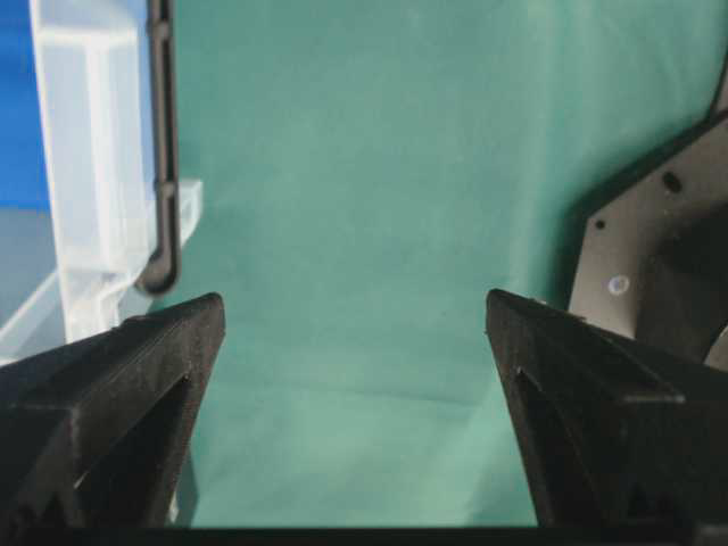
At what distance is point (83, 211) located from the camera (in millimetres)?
235

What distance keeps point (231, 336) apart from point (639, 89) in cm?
27.2

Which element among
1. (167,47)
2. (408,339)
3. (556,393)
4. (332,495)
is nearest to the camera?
(556,393)

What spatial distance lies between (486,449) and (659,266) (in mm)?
174

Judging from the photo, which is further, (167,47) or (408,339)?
(408,339)

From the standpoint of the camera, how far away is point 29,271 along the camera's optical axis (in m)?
0.331

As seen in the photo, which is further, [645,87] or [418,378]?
[418,378]

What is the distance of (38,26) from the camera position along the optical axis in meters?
0.210

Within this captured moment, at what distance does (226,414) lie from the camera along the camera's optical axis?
48.4 cm

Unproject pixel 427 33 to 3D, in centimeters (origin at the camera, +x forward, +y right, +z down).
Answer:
(37.6, 3.4, -12.6)

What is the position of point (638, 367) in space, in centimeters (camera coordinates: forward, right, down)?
(10.3, 3.9, 1.2)

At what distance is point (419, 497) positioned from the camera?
0.507 metres

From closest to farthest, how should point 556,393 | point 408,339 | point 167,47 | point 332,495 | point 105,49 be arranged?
point 556,393 < point 105,49 < point 167,47 < point 408,339 < point 332,495

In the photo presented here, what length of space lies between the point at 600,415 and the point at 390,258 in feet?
1.094

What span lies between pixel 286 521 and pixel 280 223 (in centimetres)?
22.5

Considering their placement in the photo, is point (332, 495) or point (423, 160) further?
point (332, 495)

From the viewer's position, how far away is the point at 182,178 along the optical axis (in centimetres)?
41.4

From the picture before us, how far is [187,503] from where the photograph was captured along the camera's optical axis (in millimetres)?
514

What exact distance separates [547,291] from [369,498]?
19.2 centimetres

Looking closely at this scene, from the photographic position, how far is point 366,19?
374mm

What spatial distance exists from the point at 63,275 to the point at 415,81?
0.217 metres

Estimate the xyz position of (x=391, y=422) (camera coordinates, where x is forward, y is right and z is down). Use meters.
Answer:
(0.482, 0.021, 0.092)

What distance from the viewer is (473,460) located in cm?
49.2
